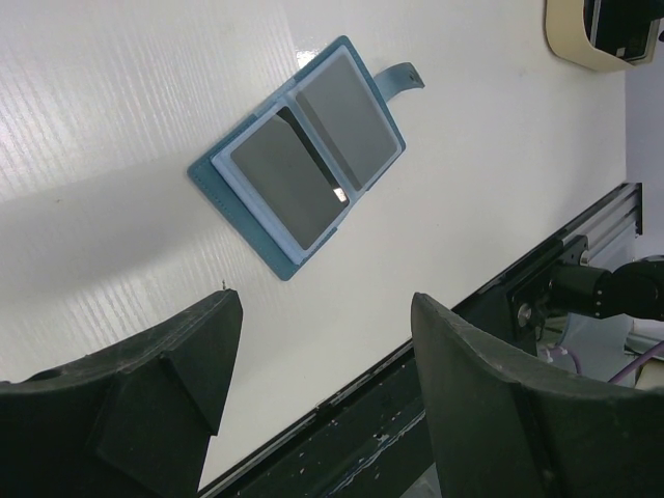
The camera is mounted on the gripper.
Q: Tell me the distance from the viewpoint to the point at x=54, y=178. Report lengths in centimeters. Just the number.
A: 20.6
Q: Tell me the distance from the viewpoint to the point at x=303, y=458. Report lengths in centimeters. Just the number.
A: 32.6
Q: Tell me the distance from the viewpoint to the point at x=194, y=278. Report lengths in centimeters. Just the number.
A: 25.5
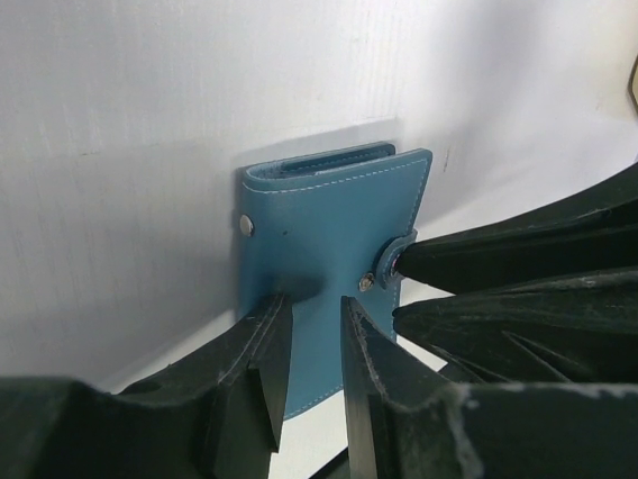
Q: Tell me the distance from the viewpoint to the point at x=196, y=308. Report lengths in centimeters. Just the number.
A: 14.3
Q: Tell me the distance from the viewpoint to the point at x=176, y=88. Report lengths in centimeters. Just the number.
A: 10.9
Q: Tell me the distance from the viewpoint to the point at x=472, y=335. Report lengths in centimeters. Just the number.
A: 15.2
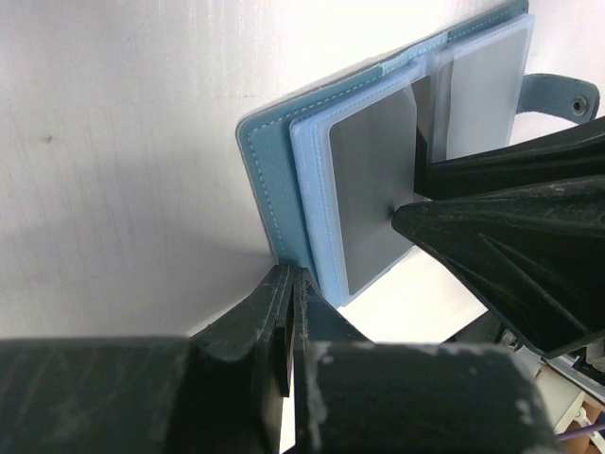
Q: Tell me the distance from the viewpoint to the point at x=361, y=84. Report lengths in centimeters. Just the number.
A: 12.8
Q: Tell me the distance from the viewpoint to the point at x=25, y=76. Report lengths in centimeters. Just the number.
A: 7.7
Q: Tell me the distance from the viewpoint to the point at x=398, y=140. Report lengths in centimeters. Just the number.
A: 14.7
